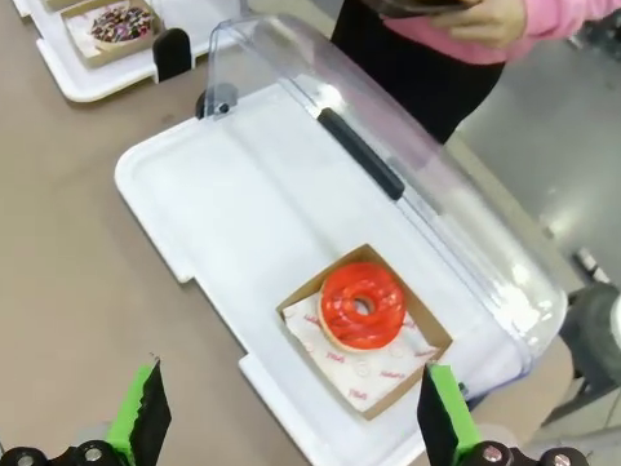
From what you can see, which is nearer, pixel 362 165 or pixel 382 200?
pixel 362 165

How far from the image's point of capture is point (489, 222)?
0.367 meters

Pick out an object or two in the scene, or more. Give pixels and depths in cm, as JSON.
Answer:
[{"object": "red donut", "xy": [362, 306], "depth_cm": 48.2}]

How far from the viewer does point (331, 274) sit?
0.482 meters

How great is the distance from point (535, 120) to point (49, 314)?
2.372m

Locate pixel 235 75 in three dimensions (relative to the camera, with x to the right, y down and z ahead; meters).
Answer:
(-0.086, -0.186, 0.524)

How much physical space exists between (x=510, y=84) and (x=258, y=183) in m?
2.212

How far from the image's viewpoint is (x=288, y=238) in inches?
20.55

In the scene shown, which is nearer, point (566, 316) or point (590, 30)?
point (566, 316)

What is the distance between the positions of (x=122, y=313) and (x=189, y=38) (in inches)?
16.03

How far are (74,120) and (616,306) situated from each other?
2.712ft

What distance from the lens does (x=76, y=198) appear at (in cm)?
50.4

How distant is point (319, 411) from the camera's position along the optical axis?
1.428 ft

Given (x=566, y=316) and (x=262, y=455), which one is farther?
(x=566, y=316)

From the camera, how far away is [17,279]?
1.459ft

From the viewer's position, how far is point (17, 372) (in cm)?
39.9

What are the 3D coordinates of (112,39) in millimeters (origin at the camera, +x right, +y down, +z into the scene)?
(-279, -281, 589)

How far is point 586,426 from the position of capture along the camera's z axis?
1418mm
